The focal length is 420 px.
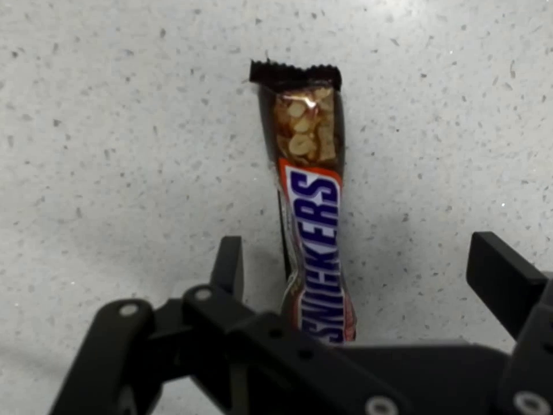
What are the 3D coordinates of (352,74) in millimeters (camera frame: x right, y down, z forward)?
(30, -54, 169)

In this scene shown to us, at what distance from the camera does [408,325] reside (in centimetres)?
21.2

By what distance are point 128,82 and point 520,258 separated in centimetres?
15.2

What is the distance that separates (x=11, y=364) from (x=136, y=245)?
85 mm

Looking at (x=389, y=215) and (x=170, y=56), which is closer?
(x=170, y=56)

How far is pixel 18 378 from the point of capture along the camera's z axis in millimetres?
198

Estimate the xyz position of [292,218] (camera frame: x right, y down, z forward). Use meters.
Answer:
(0.006, 0.004, 0.162)

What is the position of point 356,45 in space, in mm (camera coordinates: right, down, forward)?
(31, -64, 165)

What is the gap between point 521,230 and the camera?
20.0cm

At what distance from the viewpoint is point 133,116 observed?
165 mm

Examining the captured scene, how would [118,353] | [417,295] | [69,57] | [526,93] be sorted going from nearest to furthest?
1. [118,353]
2. [69,57]
3. [526,93]
4. [417,295]

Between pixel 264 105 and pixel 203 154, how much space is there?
0.035 metres

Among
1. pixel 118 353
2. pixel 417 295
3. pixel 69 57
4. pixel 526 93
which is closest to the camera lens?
pixel 118 353

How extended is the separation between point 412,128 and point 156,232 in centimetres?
11.9

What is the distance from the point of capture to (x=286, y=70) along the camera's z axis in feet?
0.500

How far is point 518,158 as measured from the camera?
0.188m

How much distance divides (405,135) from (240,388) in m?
0.127

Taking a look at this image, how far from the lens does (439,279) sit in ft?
0.671

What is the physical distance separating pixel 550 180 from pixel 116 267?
20.1 centimetres

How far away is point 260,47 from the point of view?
0.162m

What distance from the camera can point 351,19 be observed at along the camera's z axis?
0.162 m

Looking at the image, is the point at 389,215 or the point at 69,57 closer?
the point at 69,57
